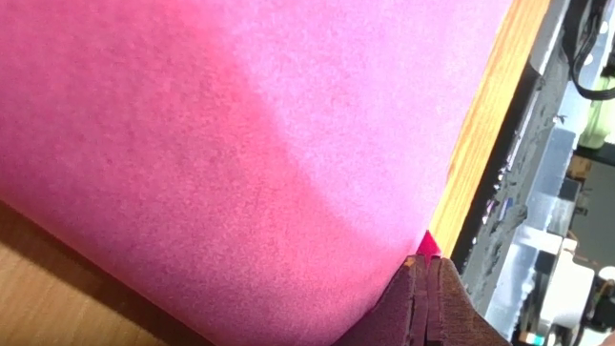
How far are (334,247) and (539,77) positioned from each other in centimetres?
25.0

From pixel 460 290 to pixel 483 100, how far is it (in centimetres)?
11.8

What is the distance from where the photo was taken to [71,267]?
0.247 ft

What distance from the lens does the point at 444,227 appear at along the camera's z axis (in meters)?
0.228

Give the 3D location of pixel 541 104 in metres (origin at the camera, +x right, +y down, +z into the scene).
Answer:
(0.136, -0.041, 0.345)

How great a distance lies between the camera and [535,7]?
0.843ft

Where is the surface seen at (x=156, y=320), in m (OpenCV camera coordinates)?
(-0.020, 0.020, 0.088)

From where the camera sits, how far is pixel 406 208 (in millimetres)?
125

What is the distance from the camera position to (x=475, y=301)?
33.5 centimetres

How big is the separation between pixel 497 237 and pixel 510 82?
113 mm

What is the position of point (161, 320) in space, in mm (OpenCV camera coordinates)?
(-19, 20, 89)

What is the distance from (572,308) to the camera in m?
0.981

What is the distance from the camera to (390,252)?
12.4 cm

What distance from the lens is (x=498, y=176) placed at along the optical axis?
0.296 m

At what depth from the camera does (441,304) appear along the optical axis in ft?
0.350
